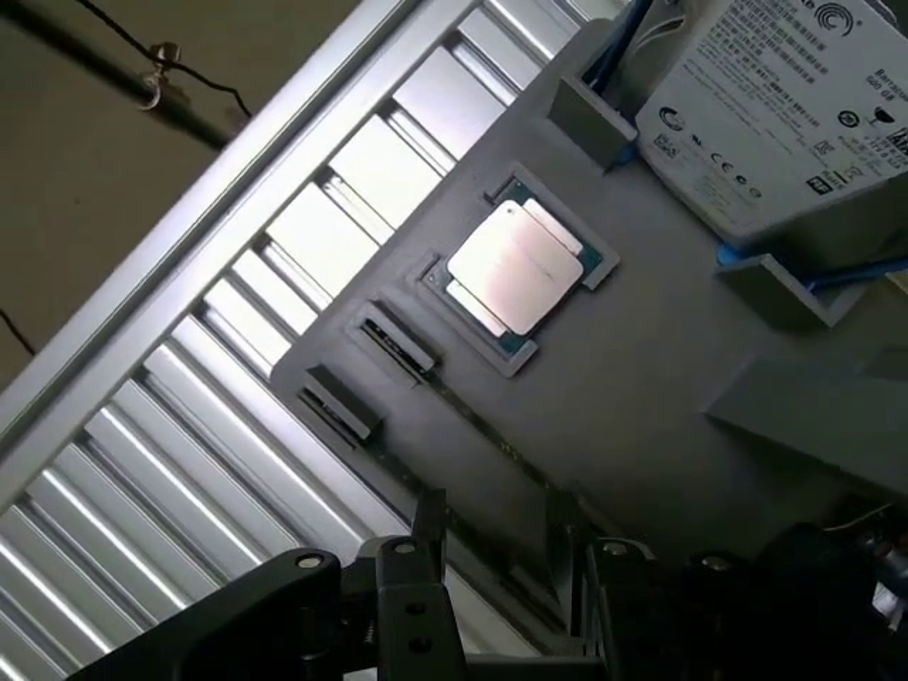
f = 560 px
What's the minimum gripper opening that fits around the square processor at column 512, row 263? Report lengths in m. Digits only.
0.042
Report the depth value at the square processor at column 512, row 263. Report lengths in m. Digits only.
0.215
